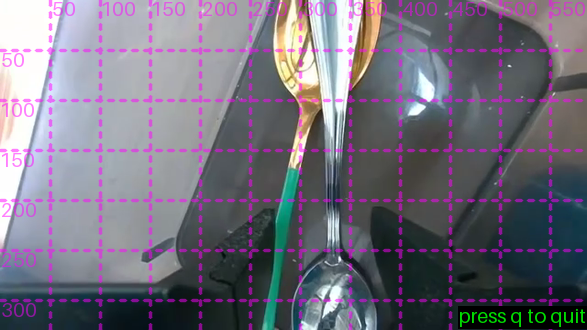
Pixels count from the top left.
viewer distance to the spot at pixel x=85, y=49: 15.7 cm
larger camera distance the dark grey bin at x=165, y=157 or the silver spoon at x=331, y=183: the dark grey bin
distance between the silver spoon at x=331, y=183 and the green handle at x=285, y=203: 2.5 cm
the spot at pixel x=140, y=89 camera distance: 15.5 cm
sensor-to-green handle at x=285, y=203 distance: 14.5 cm
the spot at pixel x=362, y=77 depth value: 13.2 cm
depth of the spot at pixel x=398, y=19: 12.6 cm
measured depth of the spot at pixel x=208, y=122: 15.1 cm
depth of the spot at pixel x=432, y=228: 13.8 cm
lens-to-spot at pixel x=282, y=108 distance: 14.2 cm
